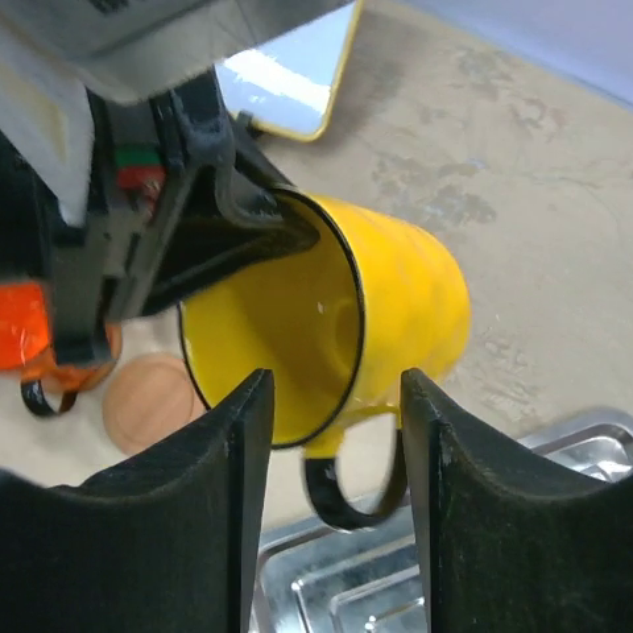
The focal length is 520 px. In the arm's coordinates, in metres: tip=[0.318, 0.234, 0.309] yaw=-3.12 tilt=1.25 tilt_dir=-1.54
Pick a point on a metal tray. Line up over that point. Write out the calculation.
Metal tray: pixel (325, 580)
Spot straight below the gripper: (337, 382)
Offset right in the image ≈ -0.023 m
Offset up in the image ≈ -0.086 m
Image right, in the arm's axes = (cos(yaw), sin(yaw)) = (cos(-3.12), sin(-3.12)) = (-1.000, -0.022)
Image up, in the arm's axes = (-sin(yaw), cos(yaw)) = (0.022, -1.000)
Move = offset right · image right + offset up · image up = -0.023 · (-1.000, -0.022) + (-0.086) · (0.022, -1.000) = (0.021, 0.087) m
Goal = tip + move = (0.318, 0.234) + (0.021, 0.087) = (0.339, 0.321) m
Distance to move = √(0.021² + 0.087²) = 0.089 m
Lined up before the move (within 0.02 m)? 0.089 ≥ 0.02, so no
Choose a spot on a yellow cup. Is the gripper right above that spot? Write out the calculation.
Yellow cup: pixel (289, 315)
Spot straight below the gripper: (337, 382)
Offset right in the image ≈ -0.024 m
Offset up in the image ≈ 0.047 m
Image right, in the arm's axes = (cos(yaw), sin(yaw)) = (cos(-3.12), sin(-3.12)) = (-1.000, -0.022)
Image up, in the arm's axes = (-sin(yaw), cos(yaw)) = (0.022, -1.000)
Move = offset right · image right + offset up · image up = -0.024 · (-1.000, -0.022) + 0.047 · (0.022, -1.000) = (0.025, -0.046) m
Goal = tip + move = (0.318, 0.234) + (0.025, -0.046) = (0.343, 0.188) m
Distance to move = √(0.025² + (-0.046)²) = 0.052 m
Lined up (within 0.02 m)? 0.052 ≥ 0.02, so no
